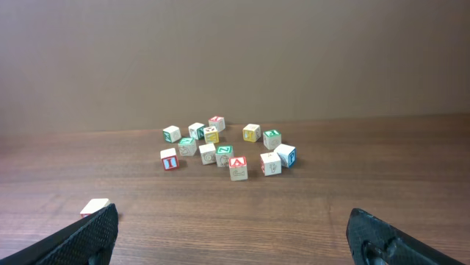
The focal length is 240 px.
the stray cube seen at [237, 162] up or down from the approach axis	down
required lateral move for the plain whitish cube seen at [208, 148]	left
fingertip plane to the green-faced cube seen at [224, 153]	32.6 cm
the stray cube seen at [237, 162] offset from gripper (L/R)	0.7 cm right
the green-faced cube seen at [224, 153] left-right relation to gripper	left
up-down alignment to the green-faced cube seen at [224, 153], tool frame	15.5 cm down
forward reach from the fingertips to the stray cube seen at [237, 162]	29.0 cm
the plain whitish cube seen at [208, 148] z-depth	48.0 cm
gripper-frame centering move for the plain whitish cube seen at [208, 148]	5.1 cm left; 15.8 cm down
